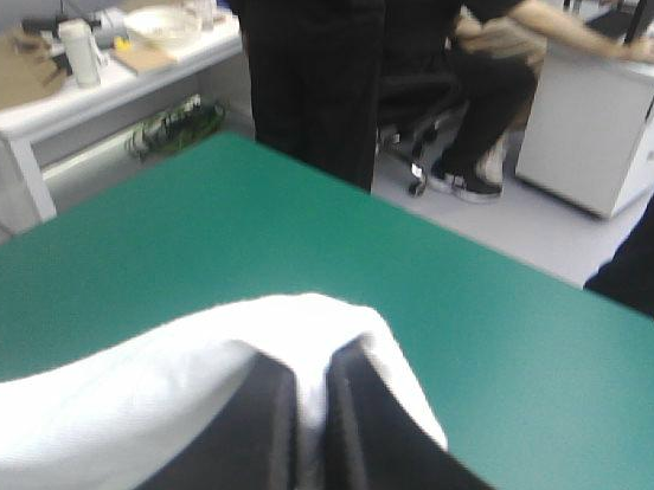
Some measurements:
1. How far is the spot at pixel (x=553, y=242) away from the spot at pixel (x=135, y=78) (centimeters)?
146.8
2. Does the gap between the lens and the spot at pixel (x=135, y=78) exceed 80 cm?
yes
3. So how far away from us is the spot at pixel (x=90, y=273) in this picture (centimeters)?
81.3
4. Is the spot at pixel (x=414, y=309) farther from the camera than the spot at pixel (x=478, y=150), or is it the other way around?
spot at pixel (x=478, y=150)
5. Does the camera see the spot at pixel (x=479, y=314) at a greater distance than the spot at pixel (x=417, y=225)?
no
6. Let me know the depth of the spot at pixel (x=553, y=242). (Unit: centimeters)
207.1
